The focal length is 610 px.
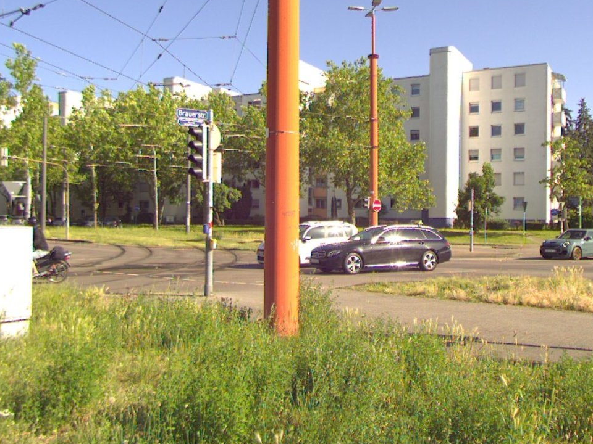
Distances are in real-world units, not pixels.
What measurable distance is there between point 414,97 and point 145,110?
35611 millimetres

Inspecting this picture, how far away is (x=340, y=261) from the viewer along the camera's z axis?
63.6 feet

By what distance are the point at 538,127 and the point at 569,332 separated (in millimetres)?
66187

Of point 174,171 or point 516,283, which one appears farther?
point 174,171

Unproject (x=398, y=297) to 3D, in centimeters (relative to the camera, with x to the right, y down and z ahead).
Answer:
(201, 142, 1184)

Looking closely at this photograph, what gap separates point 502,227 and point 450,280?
49.3 meters

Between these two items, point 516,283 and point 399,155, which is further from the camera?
point 399,155

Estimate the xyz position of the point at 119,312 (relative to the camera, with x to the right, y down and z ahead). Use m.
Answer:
(-2.33, 1.15, 8.12)

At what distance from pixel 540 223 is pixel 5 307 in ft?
210

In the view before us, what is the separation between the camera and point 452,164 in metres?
71.0

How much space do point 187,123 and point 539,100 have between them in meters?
64.4

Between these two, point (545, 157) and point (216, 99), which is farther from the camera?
point (545, 157)

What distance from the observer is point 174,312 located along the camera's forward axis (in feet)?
25.3

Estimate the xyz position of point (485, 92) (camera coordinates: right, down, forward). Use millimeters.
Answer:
(22609, -14918, 71541)

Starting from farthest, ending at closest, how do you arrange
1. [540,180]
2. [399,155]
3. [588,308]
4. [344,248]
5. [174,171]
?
[174,171], [540,180], [399,155], [344,248], [588,308]

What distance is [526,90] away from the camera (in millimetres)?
69282

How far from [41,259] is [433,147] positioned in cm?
5974

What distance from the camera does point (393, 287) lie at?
1340cm

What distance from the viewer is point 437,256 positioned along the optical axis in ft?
66.3

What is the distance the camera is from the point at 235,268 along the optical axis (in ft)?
64.6

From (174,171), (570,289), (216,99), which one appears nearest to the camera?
(570,289)

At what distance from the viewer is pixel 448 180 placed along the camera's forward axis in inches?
2756

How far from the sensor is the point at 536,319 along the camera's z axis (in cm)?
925
